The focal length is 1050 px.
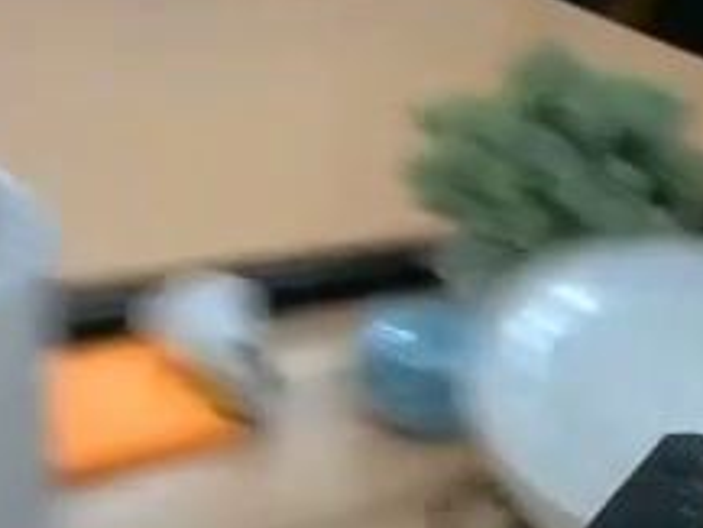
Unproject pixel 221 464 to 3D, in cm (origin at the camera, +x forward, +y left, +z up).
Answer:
(42.2, 4.7, -7.8)

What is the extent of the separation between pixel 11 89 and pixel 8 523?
544 millimetres

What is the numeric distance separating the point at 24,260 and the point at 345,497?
163mm

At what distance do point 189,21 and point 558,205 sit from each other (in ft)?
2.218

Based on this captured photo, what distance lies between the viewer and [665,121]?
46.9cm

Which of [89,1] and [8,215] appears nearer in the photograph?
[8,215]

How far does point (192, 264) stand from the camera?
585mm

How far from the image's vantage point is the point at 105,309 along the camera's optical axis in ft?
1.635

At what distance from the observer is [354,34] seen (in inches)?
42.81

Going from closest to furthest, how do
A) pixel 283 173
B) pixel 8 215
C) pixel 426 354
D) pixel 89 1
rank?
1. pixel 8 215
2. pixel 426 354
3. pixel 283 173
4. pixel 89 1

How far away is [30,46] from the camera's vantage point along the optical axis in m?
0.913

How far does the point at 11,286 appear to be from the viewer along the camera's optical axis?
0.293 m

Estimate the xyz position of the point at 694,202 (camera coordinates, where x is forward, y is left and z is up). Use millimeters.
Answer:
(459, -156, 29)

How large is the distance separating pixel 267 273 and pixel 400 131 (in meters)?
0.309

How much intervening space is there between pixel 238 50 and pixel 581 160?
1.930 feet

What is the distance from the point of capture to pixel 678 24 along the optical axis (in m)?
2.450

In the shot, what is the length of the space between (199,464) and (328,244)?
224 mm

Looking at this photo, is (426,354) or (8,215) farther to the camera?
(426,354)

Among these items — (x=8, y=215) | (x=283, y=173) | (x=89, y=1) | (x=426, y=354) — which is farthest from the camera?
(x=89, y=1)

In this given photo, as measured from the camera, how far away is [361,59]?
3.278 ft

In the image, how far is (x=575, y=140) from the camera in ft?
1.481

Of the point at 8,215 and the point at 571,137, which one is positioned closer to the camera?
the point at 8,215

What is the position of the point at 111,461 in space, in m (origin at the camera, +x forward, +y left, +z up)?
(0.411, 0.085, -0.073)
